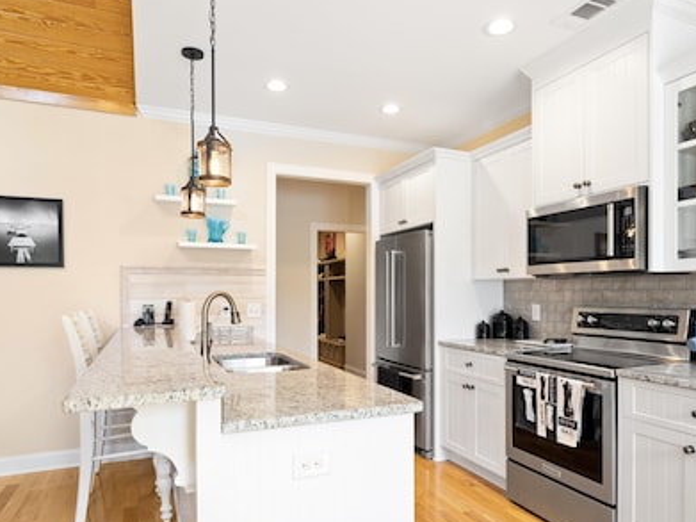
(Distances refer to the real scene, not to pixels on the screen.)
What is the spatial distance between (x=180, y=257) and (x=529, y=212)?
2534mm

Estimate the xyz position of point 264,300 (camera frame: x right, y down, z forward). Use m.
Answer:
(-0.67, 0.33, 4.07)

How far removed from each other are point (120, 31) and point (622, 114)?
10.5 feet

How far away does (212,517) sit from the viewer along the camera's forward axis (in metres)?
1.26

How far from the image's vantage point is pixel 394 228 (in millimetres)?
4224

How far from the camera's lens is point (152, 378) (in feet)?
4.39

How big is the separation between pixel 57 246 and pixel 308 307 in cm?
277

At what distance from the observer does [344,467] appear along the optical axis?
1.41 m

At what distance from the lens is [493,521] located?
258 cm

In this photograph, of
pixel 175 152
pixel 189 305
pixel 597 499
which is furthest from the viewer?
pixel 175 152

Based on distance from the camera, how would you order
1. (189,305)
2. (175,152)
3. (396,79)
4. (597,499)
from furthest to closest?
1. (175,152)
2. (396,79)
3. (189,305)
4. (597,499)

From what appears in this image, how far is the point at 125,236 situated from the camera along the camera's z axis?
148 inches

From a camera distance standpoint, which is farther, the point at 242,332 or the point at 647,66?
the point at 242,332

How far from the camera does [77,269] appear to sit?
362 centimetres

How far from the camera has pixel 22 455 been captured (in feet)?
11.2

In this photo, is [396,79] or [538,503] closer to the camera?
[538,503]

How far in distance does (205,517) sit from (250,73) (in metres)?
2.68

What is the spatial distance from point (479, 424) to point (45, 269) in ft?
10.2

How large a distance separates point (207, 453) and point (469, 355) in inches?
92.9

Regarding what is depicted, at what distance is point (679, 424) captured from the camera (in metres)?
1.94

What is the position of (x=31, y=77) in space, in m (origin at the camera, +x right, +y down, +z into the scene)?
(-2.16, -1.23, 3.62)

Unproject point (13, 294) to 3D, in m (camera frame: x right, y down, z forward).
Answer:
(-2.26, 0.24, 3.47)

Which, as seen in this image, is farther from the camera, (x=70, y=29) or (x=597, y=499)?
(x=70, y=29)
